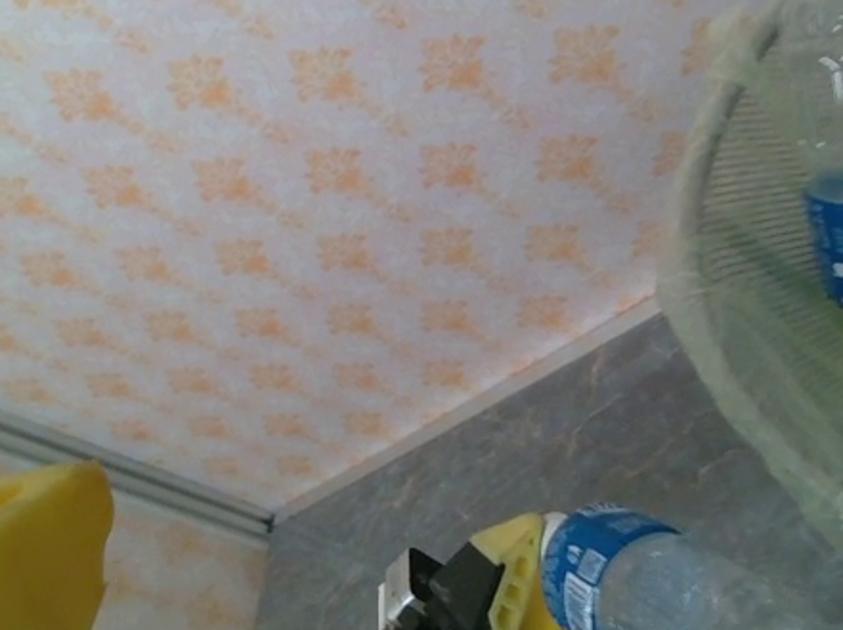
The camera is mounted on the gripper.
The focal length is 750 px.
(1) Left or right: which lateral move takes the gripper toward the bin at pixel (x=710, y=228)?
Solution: right
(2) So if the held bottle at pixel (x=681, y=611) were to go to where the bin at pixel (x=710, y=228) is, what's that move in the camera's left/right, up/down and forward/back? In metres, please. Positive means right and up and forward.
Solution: (0.004, 0.148, -0.021)
